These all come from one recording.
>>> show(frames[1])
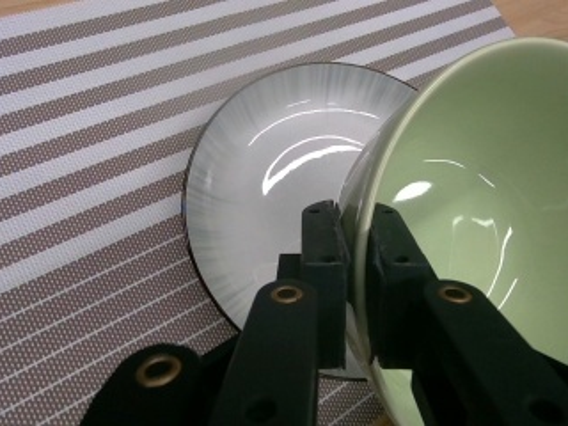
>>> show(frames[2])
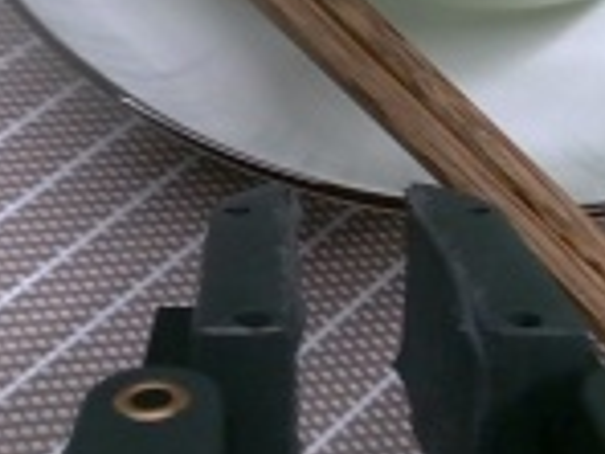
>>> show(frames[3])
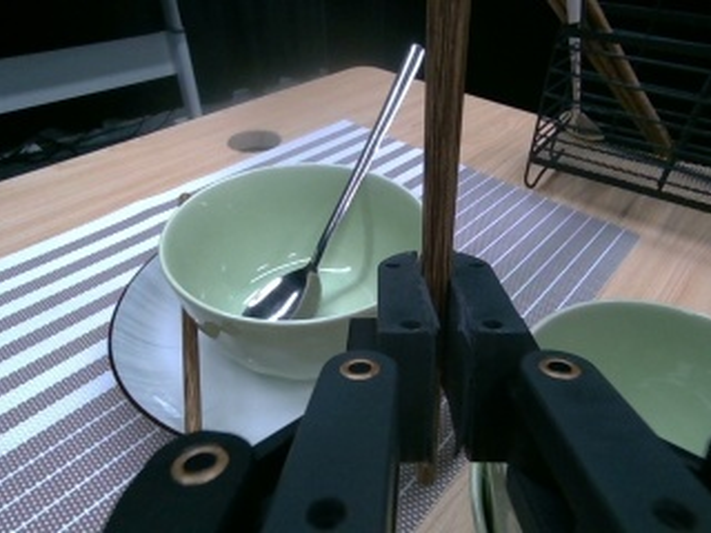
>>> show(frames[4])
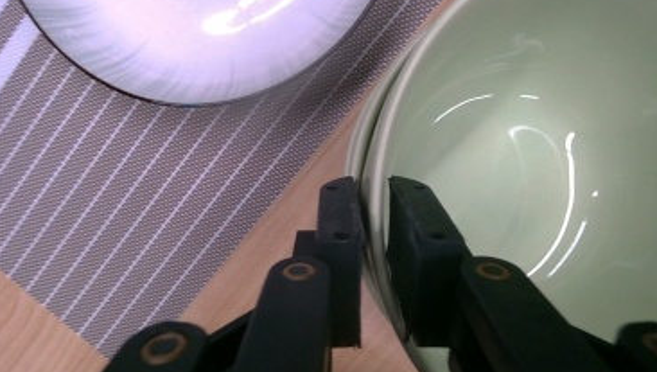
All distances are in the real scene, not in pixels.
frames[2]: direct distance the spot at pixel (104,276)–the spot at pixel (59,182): 2 cm
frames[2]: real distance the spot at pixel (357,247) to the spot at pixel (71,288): 5 cm
